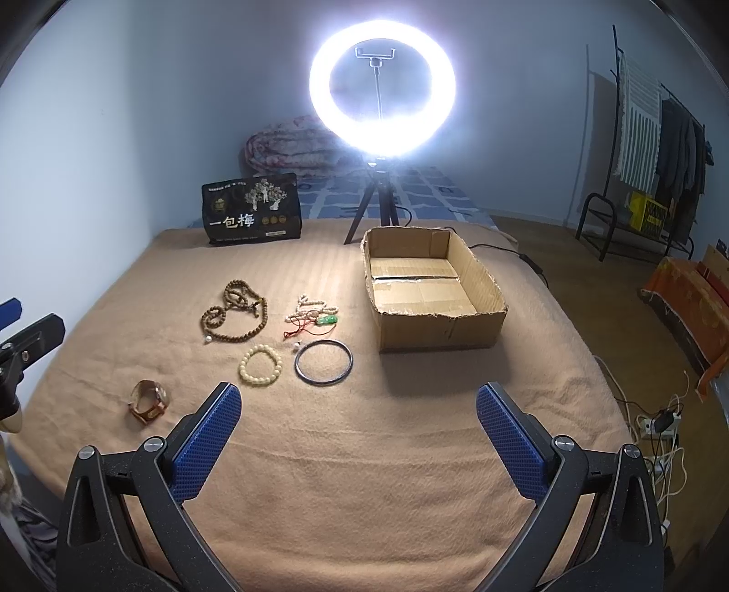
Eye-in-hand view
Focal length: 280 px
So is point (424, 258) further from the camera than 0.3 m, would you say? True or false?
true
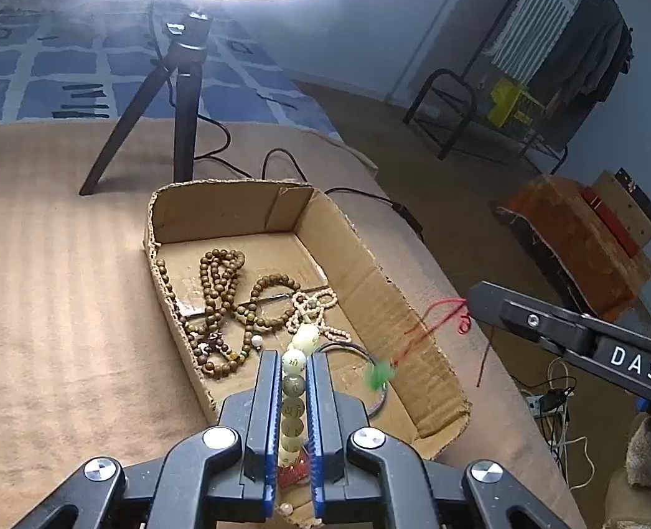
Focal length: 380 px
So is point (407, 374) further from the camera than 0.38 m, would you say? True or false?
false
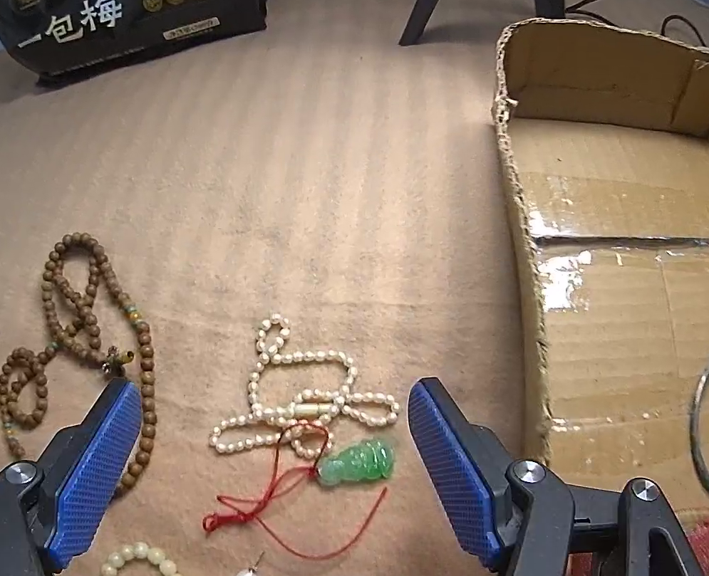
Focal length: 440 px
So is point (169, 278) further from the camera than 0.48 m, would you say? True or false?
false
